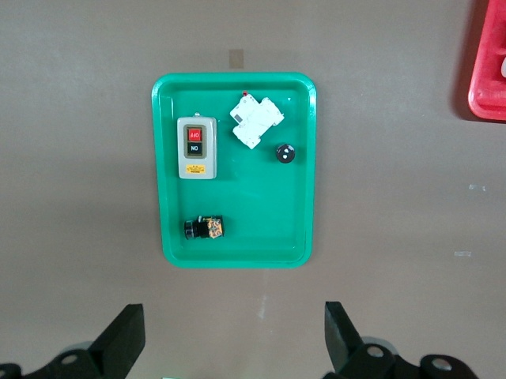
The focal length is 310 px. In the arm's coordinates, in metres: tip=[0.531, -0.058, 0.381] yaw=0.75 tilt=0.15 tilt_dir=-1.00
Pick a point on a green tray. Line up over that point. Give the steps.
Green tray: pixel (170, 237)
Where the gripper would land: (255, 177)
Error right in the picture: about -0.149 m
Error up in the picture: about -0.096 m
Picture right, in the arm's axes = (cos(yaw), sin(yaw)) = (cos(0.75), sin(0.75)) = (0.732, 0.682)
Picture up, in the arm's axes = (-sin(yaw), cos(yaw)) = (-0.682, 0.732)
Move = error right * picture right + error up * picture up = -0.149 * (0.732, 0.682) + (-0.096) * (-0.682, 0.732) = (-0.044, -0.172) m
Target = tip + move = (0.531, -0.058) + (-0.044, -0.172) = (0.487, -0.230) m
Distance to move = sqrt((-0.044)^2 + (-0.172)^2) = 0.178 m
Lined up already (within 0.02 m)? 0.178 >= 0.02, so no
